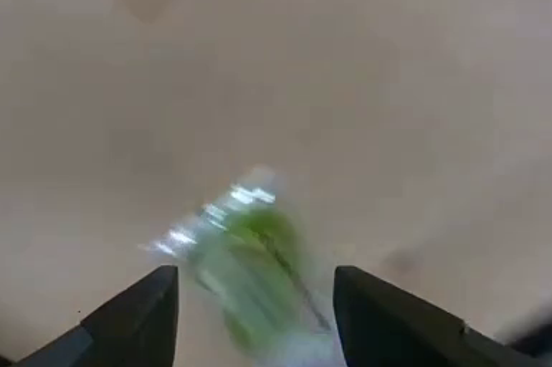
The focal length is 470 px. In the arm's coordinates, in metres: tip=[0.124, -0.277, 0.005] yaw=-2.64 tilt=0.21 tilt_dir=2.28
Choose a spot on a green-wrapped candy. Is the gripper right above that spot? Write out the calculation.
Green-wrapped candy: at (254, 268)
Spot straight below the gripper: (255, 236)
Offset right in the image: about 0.000 m
Offset up in the image: about -0.012 m
Image right, in the arm's axes = (cos(yaw), sin(yaw)) = (cos(-2.64), sin(-2.64)) = (-0.877, -0.481)
Image up, in the arm's axes = (-sin(yaw), cos(yaw)) = (0.481, -0.877)
Move = offset right * image right + offset up * image up = 0.000 * (-0.877, -0.481) + (-0.012) * (0.481, -0.877) = (-0.006, 0.011) m
Target = tip + move = (0.124, -0.277) + (-0.006, 0.011) = (0.118, -0.266) m
Length of the move = sqrt((-0.006)^2 + 0.011^2) = 0.013 m
Lined up (within 0.02 m)? 0.013 < 0.02, so yes
